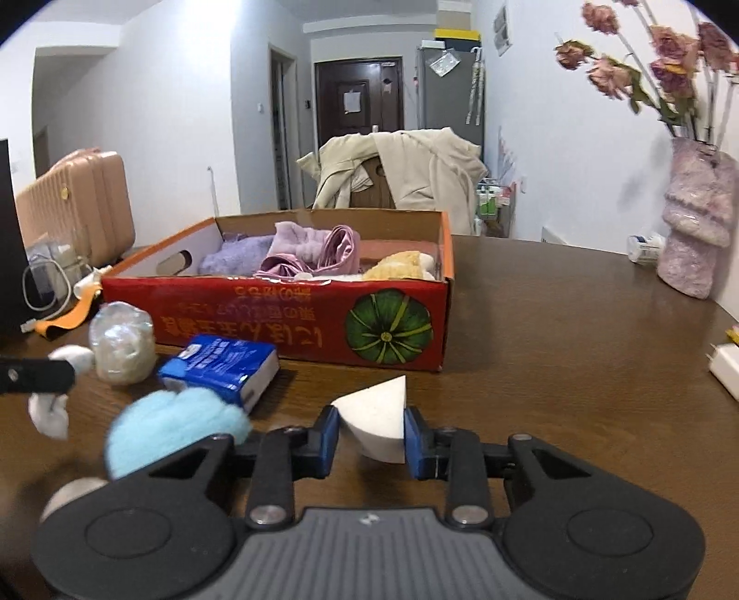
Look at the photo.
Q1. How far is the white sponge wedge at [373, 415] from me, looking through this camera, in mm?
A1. Somewhere near 135 mm.

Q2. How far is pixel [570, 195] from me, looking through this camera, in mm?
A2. Somewhere near 971 mm.

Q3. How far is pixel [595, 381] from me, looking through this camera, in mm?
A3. Somewhere near 221 mm.

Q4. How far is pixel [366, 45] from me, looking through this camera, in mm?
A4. Somewhere near 3261 mm.

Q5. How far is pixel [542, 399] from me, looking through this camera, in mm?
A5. Somewhere near 210 mm.

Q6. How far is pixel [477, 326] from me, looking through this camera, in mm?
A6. Somewhere near 292 mm.

